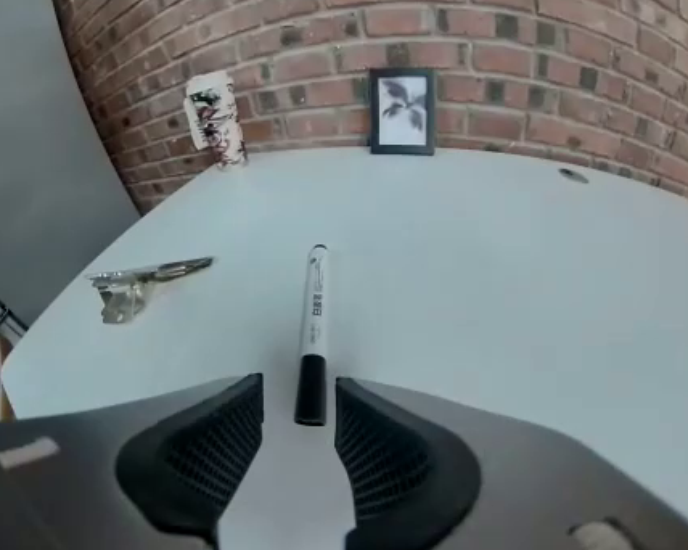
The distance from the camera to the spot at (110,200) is 474 mm.
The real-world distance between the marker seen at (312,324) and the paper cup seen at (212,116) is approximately 397 mm.
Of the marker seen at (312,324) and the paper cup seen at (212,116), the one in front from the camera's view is the marker.
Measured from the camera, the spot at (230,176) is 389 mm away.
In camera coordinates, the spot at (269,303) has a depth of 182 mm.
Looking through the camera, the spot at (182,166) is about 523 mm away.
